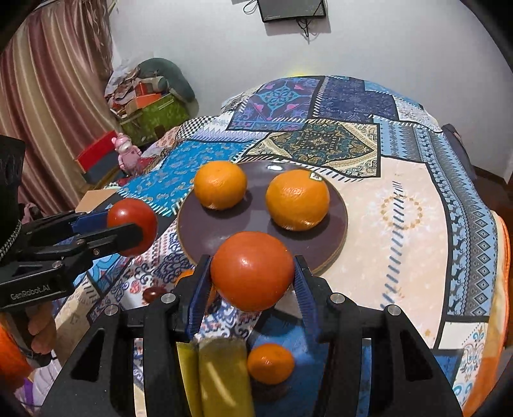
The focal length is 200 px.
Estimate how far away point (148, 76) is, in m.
1.167
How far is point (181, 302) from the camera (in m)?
0.074
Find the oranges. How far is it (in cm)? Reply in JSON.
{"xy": [297, 199], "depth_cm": 18.1}
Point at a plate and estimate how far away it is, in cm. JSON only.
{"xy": [337, 225], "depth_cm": 19.8}
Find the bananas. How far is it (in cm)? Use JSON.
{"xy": [221, 378], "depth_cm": 10.1}
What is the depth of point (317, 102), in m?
0.410
